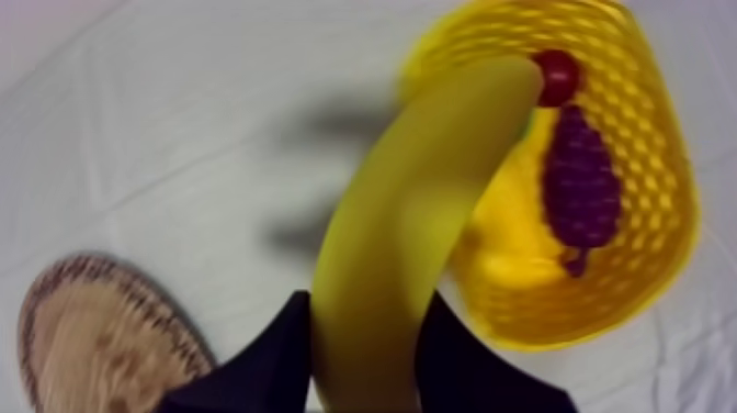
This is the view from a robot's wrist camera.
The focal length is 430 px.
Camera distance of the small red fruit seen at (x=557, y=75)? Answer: About 293mm.
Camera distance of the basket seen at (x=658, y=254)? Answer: About 253mm.
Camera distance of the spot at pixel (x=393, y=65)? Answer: About 339mm.
